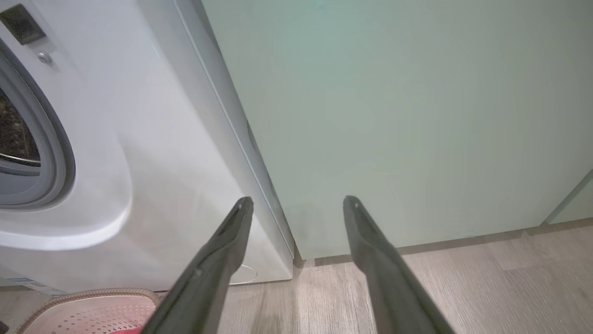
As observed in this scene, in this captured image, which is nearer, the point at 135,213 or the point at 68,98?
the point at 68,98

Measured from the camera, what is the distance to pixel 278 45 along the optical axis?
0.562 ft

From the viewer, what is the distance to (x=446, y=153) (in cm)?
25.6

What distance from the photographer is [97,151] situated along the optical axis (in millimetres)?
240

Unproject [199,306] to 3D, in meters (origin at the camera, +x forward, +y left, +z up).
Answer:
(0.060, 0.026, -0.032)

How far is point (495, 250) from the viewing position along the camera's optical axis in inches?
18.00

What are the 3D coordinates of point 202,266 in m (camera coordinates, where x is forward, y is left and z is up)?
(0.071, 0.030, -0.025)

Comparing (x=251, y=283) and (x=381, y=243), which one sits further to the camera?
(x=251, y=283)

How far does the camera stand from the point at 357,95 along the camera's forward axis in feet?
0.662

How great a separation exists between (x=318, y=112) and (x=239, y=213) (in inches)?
5.84

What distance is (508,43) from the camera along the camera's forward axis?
174 mm

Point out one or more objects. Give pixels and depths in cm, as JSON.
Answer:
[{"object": "basket", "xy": [92, 308], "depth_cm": 41.1}, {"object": "pale green cabinet", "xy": [394, 115], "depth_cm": 21.8}, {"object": "machine", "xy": [153, 139], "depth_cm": 20.9}, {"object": "grey gasket", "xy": [55, 153], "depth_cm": 23.9}]

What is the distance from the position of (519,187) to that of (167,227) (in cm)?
49.0

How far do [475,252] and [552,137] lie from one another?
0.988 feet

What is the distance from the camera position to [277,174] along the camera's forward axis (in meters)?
0.267

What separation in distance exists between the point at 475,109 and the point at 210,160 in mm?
267

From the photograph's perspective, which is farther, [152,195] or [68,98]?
[152,195]

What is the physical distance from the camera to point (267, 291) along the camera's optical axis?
1.619 feet
